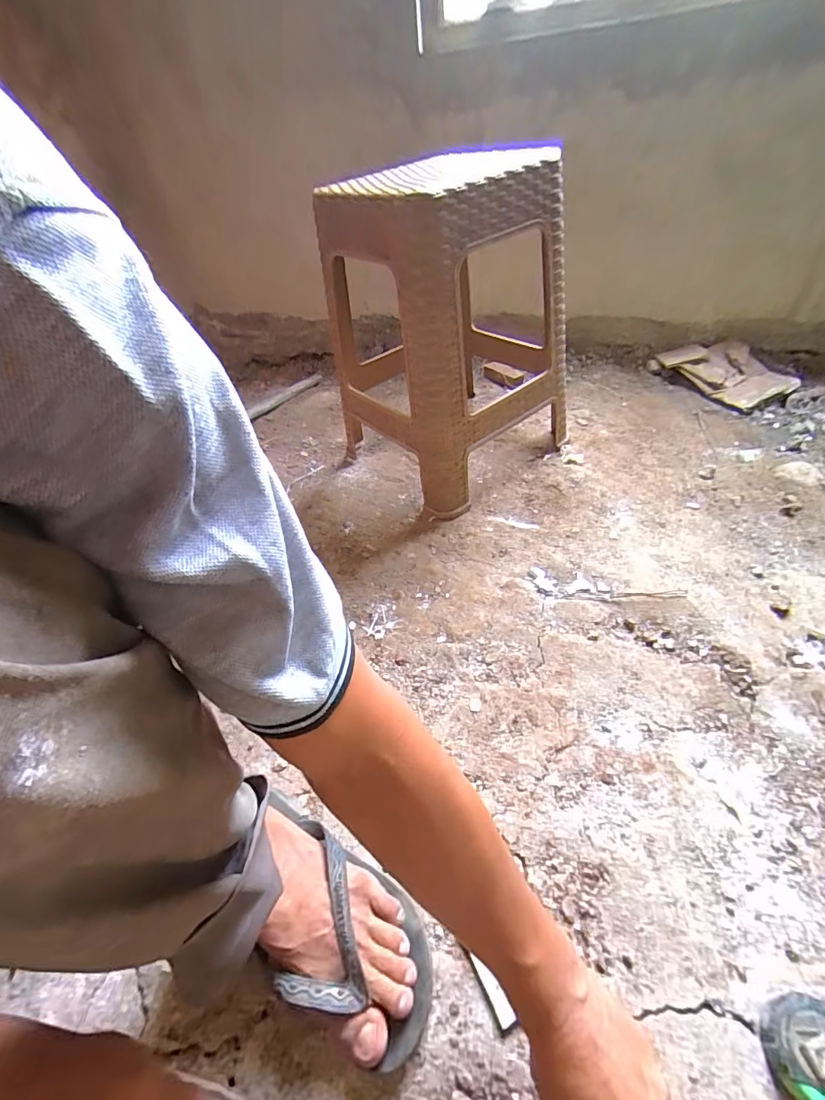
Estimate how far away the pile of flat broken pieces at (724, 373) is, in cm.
109.0
